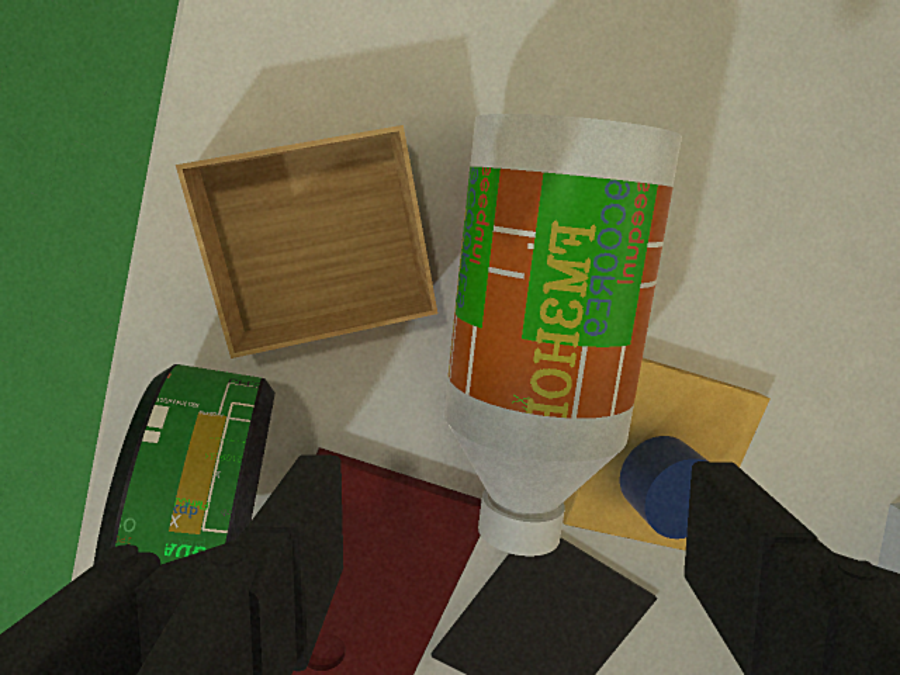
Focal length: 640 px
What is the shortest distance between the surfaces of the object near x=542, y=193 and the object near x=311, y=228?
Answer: 6 mm
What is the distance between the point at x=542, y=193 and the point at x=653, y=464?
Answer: 127 mm
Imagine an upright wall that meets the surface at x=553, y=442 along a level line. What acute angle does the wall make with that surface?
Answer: 80 degrees
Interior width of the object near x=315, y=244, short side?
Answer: 57 mm
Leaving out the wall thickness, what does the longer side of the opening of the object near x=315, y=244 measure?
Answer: 64 mm
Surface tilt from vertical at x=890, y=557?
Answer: 0 degrees
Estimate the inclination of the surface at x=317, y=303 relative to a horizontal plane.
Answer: 0 degrees
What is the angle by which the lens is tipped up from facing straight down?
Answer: 18 degrees
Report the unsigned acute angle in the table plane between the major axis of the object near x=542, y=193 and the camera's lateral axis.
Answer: 84 degrees
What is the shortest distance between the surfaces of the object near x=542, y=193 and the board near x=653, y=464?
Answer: 16 mm
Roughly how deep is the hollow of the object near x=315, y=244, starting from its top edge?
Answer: 28 mm
